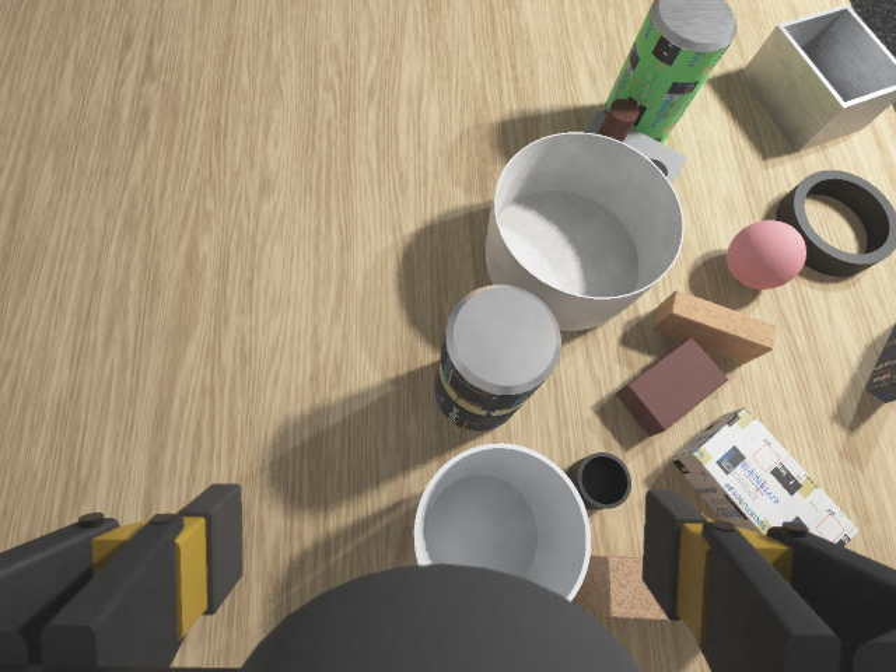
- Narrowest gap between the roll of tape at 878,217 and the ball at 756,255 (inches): 0.9
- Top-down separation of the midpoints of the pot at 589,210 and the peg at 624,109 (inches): 4.3
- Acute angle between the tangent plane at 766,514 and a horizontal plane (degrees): 0
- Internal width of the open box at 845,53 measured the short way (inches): 3.0
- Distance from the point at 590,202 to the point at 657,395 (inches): 7.2
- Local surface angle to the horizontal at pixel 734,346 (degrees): 90
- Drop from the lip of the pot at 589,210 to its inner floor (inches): 2.7
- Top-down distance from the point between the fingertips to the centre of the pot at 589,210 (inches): 9.8
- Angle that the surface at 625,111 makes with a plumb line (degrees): 90
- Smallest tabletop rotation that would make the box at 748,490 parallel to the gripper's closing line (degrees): 52
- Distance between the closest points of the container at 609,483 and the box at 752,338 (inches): 4.7
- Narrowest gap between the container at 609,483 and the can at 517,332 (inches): 2.2
